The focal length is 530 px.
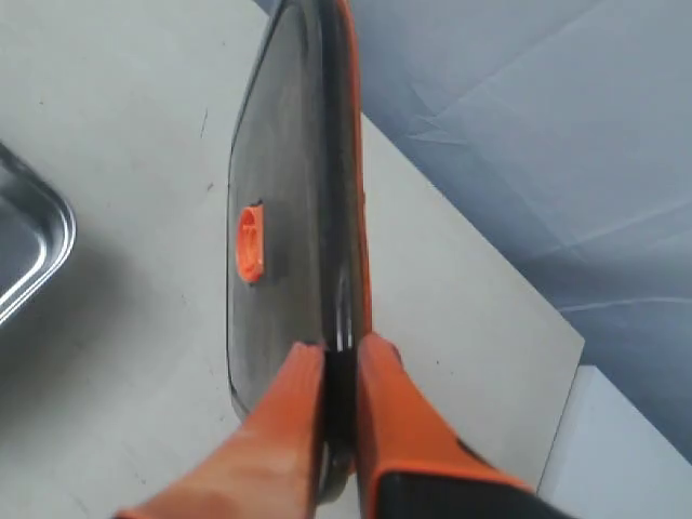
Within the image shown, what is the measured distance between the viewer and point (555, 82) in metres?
0.501

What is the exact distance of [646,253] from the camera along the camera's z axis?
1.947ft

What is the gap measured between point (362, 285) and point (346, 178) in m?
0.024

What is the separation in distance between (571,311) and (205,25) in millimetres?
590

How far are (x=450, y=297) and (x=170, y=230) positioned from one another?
286 millimetres

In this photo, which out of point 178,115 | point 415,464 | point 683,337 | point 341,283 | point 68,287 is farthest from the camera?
point 683,337

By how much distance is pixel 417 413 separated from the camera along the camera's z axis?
0.086m

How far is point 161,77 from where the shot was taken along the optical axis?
1.467ft

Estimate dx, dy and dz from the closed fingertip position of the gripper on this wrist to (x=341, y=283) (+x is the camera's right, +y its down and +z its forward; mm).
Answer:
(0, -22, -8)

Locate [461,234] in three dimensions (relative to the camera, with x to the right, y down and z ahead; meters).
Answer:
(0.127, -0.004, 0.579)

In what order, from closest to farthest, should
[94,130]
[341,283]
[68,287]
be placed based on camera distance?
[341,283] → [68,287] → [94,130]

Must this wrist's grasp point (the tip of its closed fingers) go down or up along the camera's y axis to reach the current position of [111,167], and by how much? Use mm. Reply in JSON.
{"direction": "up", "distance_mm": 86}

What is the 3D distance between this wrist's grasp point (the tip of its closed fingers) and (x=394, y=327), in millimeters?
391

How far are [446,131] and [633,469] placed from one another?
0.429m

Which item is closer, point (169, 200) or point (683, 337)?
point (169, 200)

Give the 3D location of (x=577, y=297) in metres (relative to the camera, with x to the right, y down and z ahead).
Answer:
(0.311, 0.080, 0.713)

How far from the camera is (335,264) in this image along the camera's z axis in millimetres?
113

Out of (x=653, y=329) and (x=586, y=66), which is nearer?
(x=586, y=66)

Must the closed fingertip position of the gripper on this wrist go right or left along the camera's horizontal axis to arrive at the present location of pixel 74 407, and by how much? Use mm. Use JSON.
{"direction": "left", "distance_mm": 179}

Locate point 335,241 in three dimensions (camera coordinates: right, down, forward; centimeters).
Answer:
(-0.2, 0.1, 11.4)

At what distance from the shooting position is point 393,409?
3.35 inches

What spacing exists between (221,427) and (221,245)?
0.461 ft

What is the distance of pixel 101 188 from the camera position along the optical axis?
0.401m

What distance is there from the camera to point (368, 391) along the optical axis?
91mm

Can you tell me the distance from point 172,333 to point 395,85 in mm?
370

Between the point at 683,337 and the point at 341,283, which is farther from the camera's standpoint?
the point at 683,337

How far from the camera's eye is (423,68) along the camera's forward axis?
1.864ft
